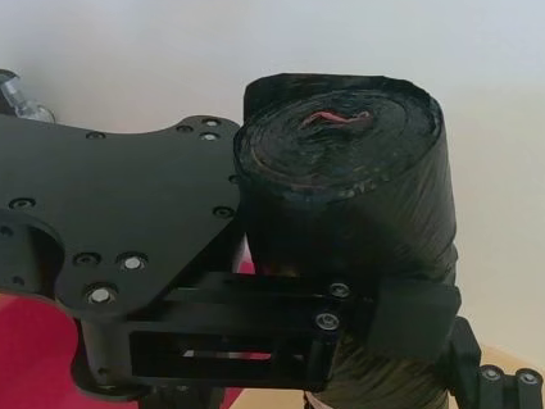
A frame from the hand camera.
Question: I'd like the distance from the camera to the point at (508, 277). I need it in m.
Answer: Roughly 0.294 metres.

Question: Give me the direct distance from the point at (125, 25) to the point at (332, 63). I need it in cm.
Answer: Roughly 16.2 centimetres.

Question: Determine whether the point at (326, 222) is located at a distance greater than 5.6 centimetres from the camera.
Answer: Yes.

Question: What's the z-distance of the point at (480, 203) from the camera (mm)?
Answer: Roughly 283 millimetres.

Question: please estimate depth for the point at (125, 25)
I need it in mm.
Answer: Roughly 372 millimetres.

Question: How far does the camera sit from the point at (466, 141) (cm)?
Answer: Roughly 27.3 centimetres.

